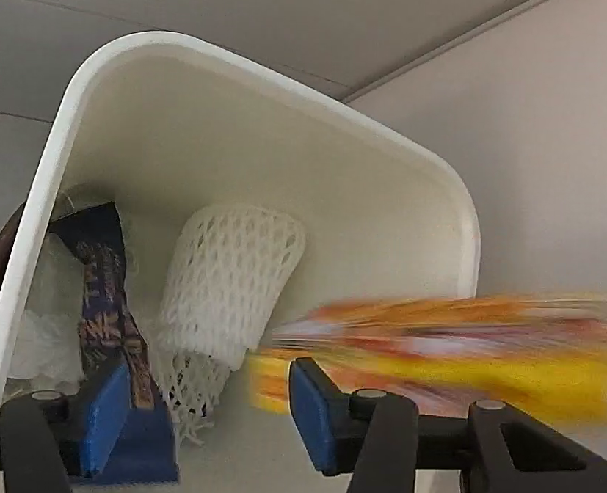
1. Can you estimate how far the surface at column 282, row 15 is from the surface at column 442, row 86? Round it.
Roughly 0.13 meters.
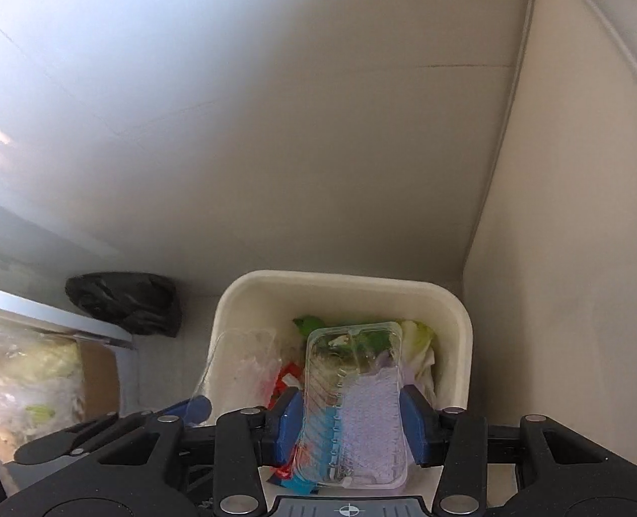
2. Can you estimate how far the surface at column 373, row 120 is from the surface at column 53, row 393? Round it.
Roughly 0.82 meters.
